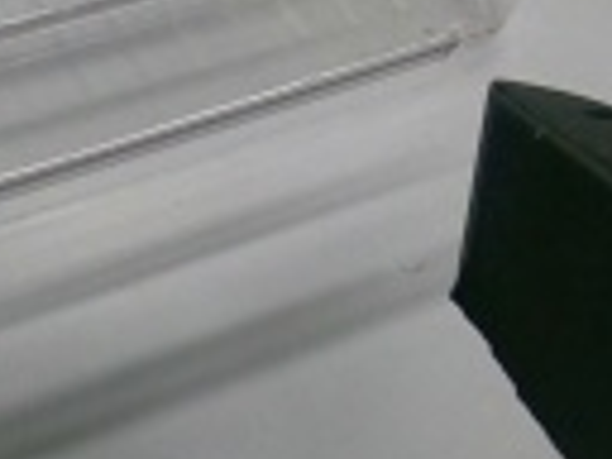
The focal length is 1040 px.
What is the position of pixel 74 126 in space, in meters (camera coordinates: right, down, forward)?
(-0.039, -0.017, 0.170)

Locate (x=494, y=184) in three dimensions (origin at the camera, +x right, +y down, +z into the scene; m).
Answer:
(0.018, -0.005, 0.109)

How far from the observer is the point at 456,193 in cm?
18.2

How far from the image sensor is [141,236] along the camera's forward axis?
163mm

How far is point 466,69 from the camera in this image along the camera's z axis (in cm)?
19.8

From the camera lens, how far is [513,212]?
10.6 centimetres

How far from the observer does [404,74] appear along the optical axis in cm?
19.3

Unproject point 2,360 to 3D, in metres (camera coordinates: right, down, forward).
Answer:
(-0.044, 0.019, 0.147)

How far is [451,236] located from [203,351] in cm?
4.7

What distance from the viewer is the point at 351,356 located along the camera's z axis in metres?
0.162

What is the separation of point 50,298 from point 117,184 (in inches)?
0.94

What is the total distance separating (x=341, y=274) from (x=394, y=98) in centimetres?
3.8

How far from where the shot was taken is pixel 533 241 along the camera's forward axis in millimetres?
104

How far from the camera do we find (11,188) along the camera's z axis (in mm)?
161

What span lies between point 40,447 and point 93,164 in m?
0.049

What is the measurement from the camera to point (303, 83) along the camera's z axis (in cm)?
18.6
